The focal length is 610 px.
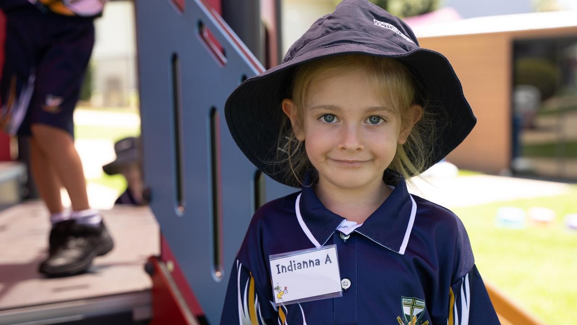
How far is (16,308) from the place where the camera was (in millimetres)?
2168

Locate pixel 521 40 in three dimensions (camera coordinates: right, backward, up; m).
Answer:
(4.71, -12.25, 2.47)

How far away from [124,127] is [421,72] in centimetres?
1661

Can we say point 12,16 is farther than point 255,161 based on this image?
Yes

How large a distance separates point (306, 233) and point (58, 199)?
1693mm

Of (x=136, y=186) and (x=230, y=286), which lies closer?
(x=230, y=286)

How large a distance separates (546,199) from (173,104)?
8643mm

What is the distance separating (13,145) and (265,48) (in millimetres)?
2857

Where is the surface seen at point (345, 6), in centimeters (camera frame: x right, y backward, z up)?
(11, -119, 30)

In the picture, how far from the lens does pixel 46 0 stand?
7.81 ft

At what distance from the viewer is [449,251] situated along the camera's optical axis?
1.15m

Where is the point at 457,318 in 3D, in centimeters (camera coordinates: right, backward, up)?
(32, -115, -30)

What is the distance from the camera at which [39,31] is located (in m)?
2.47

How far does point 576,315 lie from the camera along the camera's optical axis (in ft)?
15.3

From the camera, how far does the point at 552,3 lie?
98.8ft

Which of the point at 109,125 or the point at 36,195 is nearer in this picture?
the point at 36,195

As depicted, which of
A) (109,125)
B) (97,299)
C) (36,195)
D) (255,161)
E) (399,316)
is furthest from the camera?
(109,125)

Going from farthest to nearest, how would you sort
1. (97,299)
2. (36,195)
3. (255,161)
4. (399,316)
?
1. (36,195)
2. (97,299)
3. (255,161)
4. (399,316)

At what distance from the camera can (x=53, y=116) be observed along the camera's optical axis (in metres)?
2.41

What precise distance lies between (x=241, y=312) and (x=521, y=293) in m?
4.64

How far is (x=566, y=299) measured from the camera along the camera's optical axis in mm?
5109

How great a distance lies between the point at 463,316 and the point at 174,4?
57.1 inches

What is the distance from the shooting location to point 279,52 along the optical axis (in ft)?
10.1
